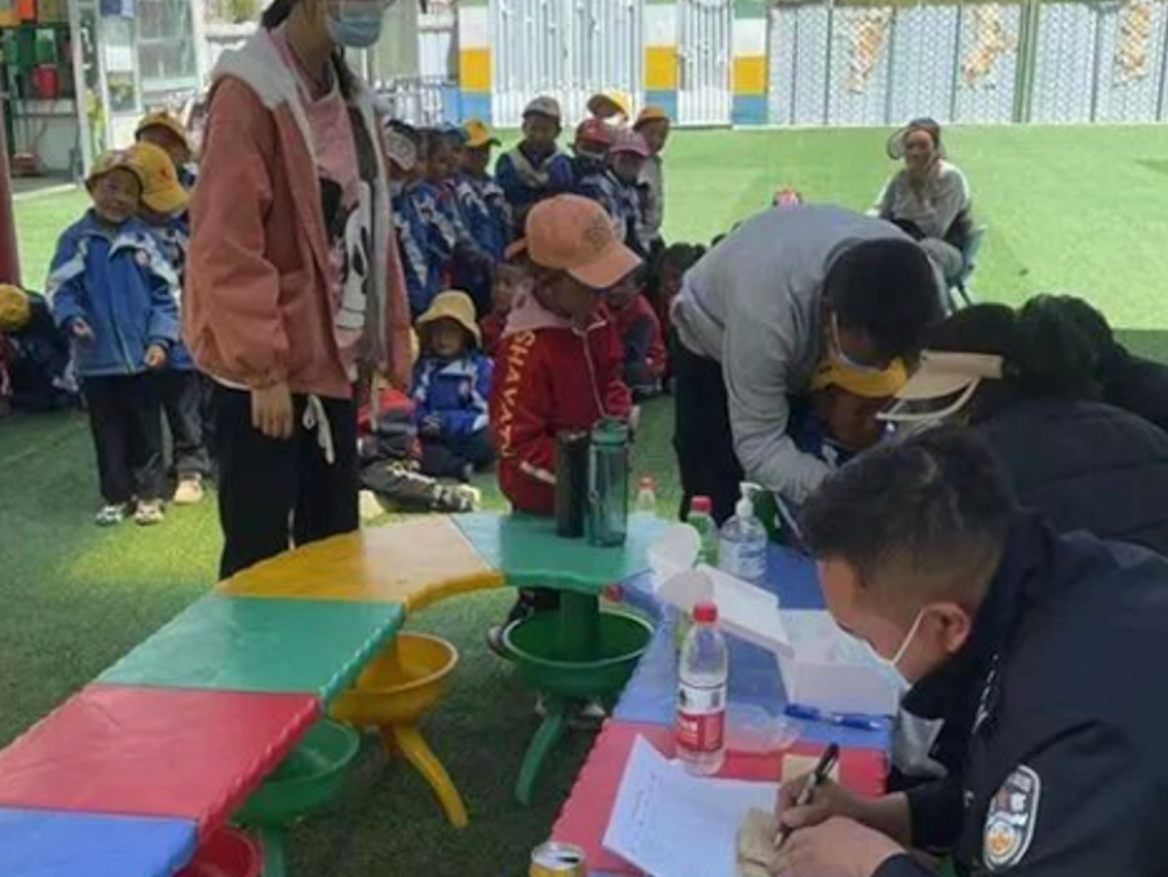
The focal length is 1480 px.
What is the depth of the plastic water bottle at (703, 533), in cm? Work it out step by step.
Edge pixels: (695, 496), (712, 565)
Real size across the line of sight ≈ 16.7 cm
Apparent size = √((712 - 695)² + (565 - 496)²) = 71 px
Distance from the camera = focal length × real size / apparent size = 1480 × 16.7 / 71 = 348.1 cm
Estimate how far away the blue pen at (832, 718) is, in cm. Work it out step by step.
Edge pixels: (784, 711), (891, 722)
Real size across the line of sight ≈ 17.6 cm
Apparent size = √((891 - 784)² + (722 - 711)²) = 108 px
Distance from the camera = focal length × real size / apparent size = 1480 × 17.6 / 108 = 241.2 cm
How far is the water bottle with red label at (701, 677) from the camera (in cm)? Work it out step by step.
Edge pixels: (708, 601), (699, 774)
Real size across the line of sight ≈ 25.9 cm
Apparent size = √((708 - 699)² + (774 - 601)²) = 173 px
Distance from the camera = focal length × real size / apparent size = 1480 × 25.9 / 173 = 221.6 cm
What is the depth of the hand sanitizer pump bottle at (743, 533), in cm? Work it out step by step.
Edge pixels: (745, 483), (742, 579)
Real size across the line of sight ≈ 19.9 cm
Apparent size = √((745 - 742)² + (579 - 483)²) = 96 px
Distance from the camera = focal length × real size / apparent size = 1480 × 19.9 / 96 = 306.8 cm
